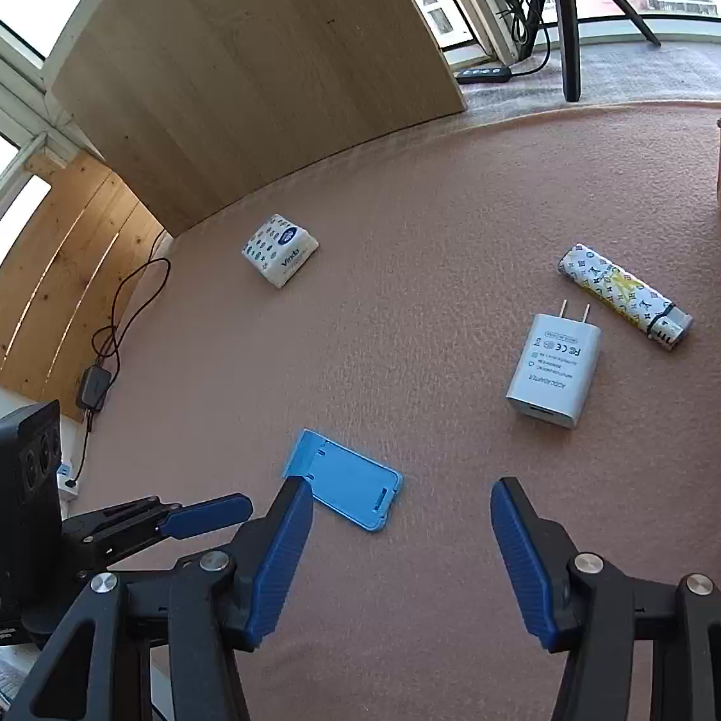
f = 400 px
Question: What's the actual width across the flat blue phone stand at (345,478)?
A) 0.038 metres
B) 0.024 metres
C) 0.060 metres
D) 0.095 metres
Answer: A) 0.038 metres

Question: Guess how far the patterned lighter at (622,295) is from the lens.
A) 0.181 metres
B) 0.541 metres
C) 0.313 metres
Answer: A) 0.181 metres

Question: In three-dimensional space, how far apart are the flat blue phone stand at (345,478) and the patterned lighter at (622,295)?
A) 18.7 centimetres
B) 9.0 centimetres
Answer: A) 18.7 centimetres

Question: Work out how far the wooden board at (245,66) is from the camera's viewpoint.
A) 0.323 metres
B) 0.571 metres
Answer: A) 0.323 metres

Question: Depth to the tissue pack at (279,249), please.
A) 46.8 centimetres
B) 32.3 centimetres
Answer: B) 32.3 centimetres

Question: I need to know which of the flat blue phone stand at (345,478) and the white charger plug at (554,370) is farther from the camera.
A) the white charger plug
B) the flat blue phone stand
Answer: B) the flat blue phone stand

